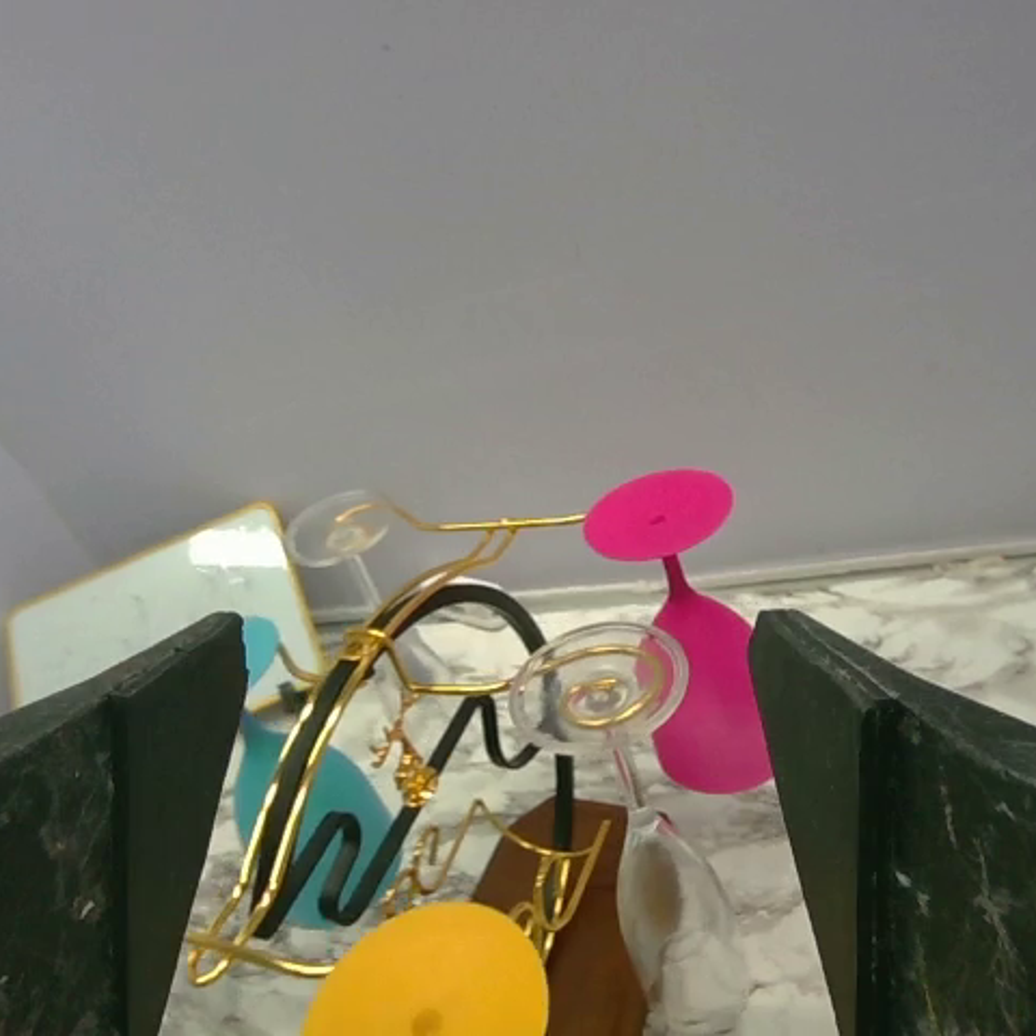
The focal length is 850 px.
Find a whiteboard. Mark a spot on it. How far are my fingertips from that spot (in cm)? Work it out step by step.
Where the fingertips would meet: pixel (498, 626), depth ≈ 14.9 cm
Whiteboard: pixel (227, 566), depth ≈ 85.4 cm
Ahead = object depth - fingertip depth = 85.4 - 14.9 = 70.5 cm
Right of the fingertips ≈ -30.5 cm
Down from the fingertips ≈ 2.7 cm
Total distance = √(ahead² + right² + down²) = √(70.5² + (-30.5)² + 2.7²) = 76.9 cm
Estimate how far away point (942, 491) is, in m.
0.708
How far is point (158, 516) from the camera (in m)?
0.923
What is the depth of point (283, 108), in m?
0.628
